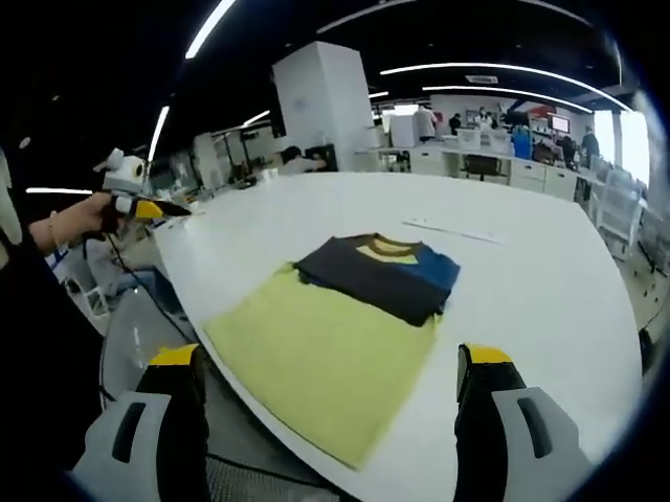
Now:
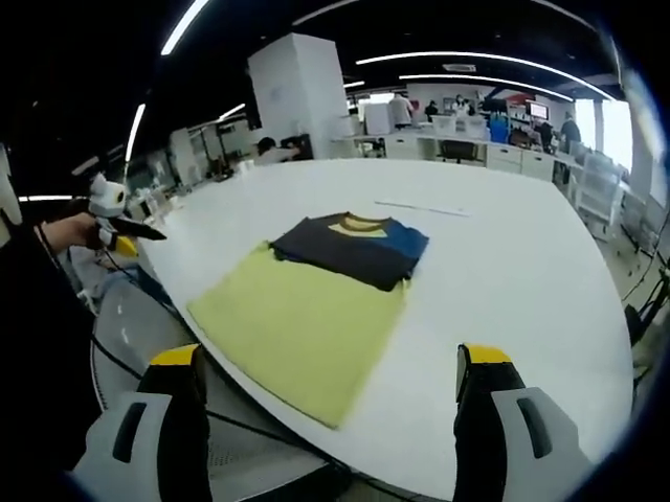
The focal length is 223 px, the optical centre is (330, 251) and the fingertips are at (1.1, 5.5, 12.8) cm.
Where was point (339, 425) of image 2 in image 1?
[360, 465]
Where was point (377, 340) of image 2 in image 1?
[405, 379]
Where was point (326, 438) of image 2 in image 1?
[345, 477]
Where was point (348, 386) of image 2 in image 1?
[371, 427]
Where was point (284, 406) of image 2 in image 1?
[303, 443]
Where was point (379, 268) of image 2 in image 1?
[409, 299]
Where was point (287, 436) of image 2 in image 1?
[304, 475]
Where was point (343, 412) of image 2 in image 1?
[364, 453]
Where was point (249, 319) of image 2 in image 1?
[270, 348]
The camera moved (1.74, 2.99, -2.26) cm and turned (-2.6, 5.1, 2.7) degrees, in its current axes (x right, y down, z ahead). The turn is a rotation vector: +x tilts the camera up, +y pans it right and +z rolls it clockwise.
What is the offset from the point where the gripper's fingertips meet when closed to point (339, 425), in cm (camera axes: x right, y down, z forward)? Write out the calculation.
Same point in image 1: (360, 465)
Lens distortion: too large to triangulate
Depth by eye ≈ 18.4 cm
Right of the camera ≈ 1.0 cm
Down from the camera ≈ 18.6 cm
From the fingertips = (right, down, depth) - fingertips = (1.0, 18.6, 18.4) - (1.1, 5.5, 12.8) = (-0.1, 13.1, 5.6) cm
Between the fingers? no
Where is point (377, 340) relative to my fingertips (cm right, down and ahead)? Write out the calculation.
Same point in image 1: (405, 379)
Lens distortion: too large to triangulate
Depth by eye ≈ 26.9 cm
Right of the camera ≈ 6.1 cm
Down from the camera ≈ 11.6 cm
From the fingertips = (right, down, depth) - fingertips = (6.1, 11.6, 26.9) - (1.1, 5.5, 12.8) = (5.0, 6.1, 14.1) cm
Between the fingers? no
